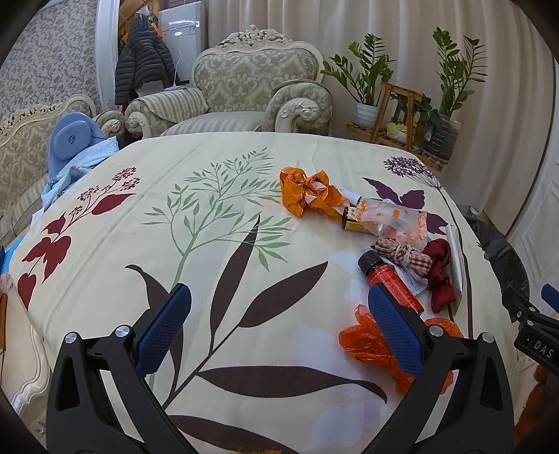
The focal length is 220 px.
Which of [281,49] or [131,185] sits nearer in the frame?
[131,185]

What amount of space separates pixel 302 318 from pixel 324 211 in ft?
0.413

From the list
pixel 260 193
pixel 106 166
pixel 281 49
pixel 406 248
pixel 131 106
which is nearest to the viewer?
pixel 406 248

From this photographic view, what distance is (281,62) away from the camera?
1247mm

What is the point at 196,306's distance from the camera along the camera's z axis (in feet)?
0.495

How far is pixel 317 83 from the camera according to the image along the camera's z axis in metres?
0.842

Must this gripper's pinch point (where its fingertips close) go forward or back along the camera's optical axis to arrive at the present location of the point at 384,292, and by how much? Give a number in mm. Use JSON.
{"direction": "back", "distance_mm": 32}

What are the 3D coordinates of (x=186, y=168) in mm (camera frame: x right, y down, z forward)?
(-158, -96, 330)

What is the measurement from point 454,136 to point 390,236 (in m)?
0.952

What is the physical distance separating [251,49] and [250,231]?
179.0 centimetres

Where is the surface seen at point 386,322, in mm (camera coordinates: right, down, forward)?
(52, 47, 88)

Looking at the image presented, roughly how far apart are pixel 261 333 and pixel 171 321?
72 mm

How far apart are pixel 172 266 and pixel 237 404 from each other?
0.430ft

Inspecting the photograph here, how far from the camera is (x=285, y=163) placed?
1.103ft

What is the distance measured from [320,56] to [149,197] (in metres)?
1.681

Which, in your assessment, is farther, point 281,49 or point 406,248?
point 281,49

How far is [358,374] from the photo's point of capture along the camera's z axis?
0.112 m

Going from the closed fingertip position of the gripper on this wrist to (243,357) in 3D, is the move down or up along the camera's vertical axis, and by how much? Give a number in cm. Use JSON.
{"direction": "down", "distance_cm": 5.3}

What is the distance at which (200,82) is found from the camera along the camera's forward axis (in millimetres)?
1421

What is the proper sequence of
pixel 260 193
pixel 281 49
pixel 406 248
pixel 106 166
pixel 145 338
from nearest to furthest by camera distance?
pixel 145 338, pixel 406 248, pixel 260 193, pixel 106 166, pixel 281 49

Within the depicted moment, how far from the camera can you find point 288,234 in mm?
214

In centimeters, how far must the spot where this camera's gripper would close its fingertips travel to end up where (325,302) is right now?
5.1

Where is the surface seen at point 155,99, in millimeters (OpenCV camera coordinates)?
(-794, -803, 1032)

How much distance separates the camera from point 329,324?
143 mm

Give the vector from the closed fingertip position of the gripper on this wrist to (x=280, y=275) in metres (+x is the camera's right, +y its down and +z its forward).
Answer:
(0.000, 0.007, 0.047)

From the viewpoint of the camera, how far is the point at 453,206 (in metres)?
0.254

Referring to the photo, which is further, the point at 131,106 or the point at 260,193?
the point at 131,106
